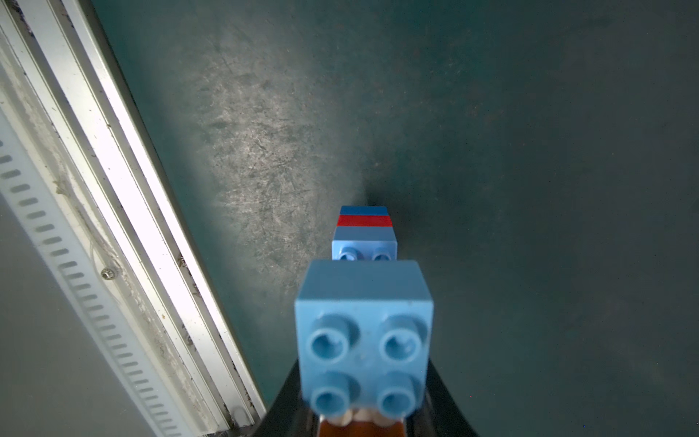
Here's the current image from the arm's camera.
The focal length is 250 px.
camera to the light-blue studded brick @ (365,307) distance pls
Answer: about 5.7 centimetres
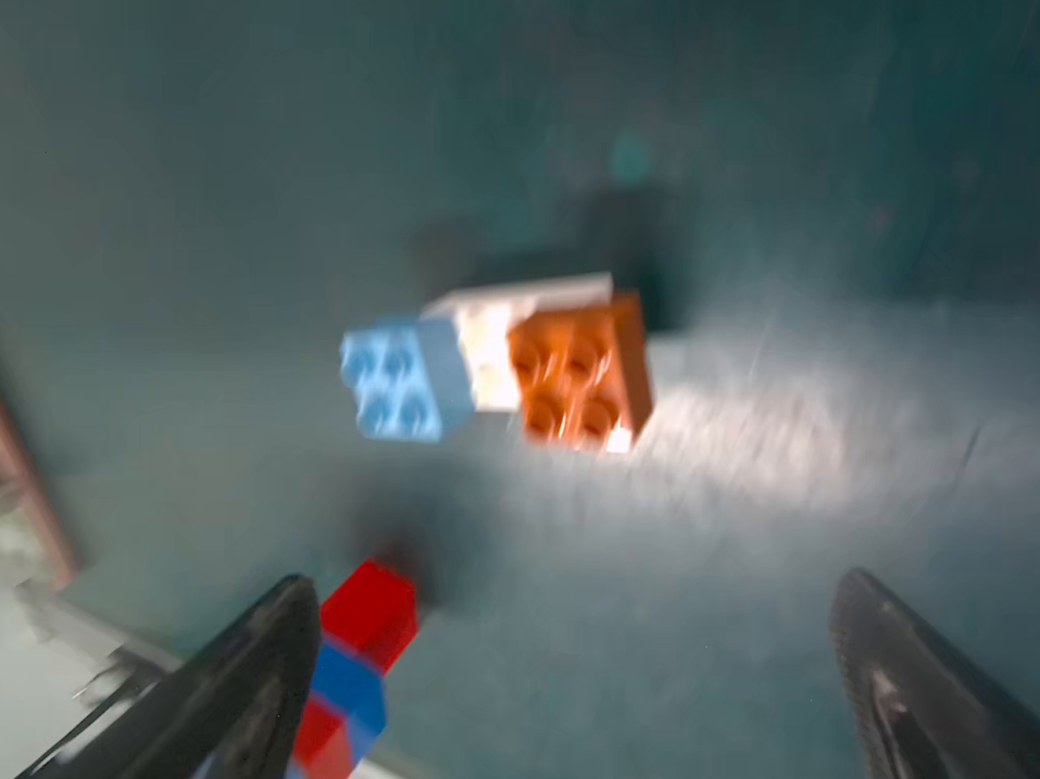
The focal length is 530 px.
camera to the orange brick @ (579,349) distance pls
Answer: about 13.3 centimetres
